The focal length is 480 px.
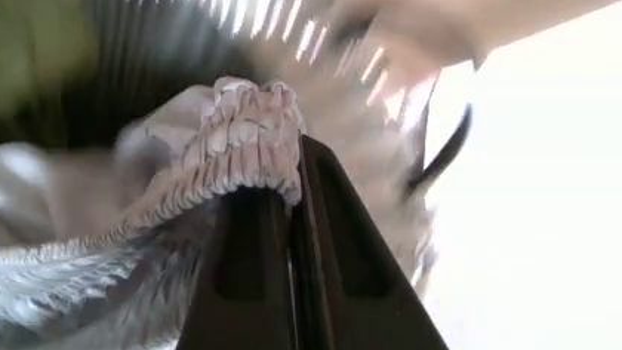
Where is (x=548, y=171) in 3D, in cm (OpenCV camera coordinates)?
(32.5, -0.5, 71.5)

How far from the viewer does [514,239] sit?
2.402 feet

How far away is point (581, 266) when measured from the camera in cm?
65.9

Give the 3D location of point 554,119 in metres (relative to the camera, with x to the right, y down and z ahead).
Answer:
(0.337, -0.078, 0.722)

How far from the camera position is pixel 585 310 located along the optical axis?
650 millimetres

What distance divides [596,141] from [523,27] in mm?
205

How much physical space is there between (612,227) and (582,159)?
0.095 meters

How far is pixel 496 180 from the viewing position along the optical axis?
75.6 cm

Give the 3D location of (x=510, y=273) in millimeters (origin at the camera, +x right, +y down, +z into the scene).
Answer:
(275, 137, 716)

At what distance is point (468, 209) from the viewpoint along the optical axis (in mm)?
774

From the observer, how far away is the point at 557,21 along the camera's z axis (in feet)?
2.412

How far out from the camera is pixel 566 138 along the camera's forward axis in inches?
27.69

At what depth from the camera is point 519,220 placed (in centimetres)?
72.1

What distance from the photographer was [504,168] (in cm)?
75.2
